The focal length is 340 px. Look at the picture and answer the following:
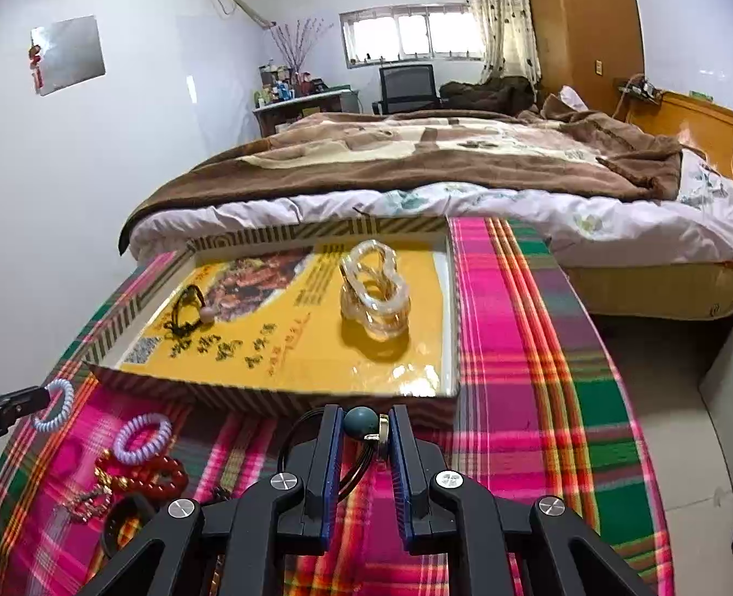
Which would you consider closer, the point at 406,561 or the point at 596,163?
the point at 406,561

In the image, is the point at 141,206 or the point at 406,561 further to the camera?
the point at 141,206

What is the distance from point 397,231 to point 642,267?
58.4 centimetres

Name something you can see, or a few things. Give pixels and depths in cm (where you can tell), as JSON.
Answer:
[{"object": "shallow cardboard box lid", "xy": [277, 396], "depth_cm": 18.2}, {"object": "pale bead", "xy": [208, 314], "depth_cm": 29.1}, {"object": "red bead bracelet", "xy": [152, 470]}, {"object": "dark cord bracelet", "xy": [364, 427]}]

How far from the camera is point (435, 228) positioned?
1.140ft

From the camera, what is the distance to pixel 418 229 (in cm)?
35.3

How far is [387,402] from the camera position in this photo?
17.1 cm

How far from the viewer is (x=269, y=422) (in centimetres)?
20.4

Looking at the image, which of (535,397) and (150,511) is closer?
(150,511)

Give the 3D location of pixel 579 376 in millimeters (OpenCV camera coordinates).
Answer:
(148, 51, 194)

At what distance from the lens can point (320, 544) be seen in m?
0.058

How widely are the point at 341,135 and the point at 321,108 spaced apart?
158.4 centimetres

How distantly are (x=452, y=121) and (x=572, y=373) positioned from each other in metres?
1.725

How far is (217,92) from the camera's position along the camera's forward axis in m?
1.850

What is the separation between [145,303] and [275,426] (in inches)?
9.49

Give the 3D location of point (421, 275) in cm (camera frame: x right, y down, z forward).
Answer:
(5.2, -2.1, 31.3)

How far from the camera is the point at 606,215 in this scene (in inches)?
21.41

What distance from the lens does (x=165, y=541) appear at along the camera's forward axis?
1.78 inches
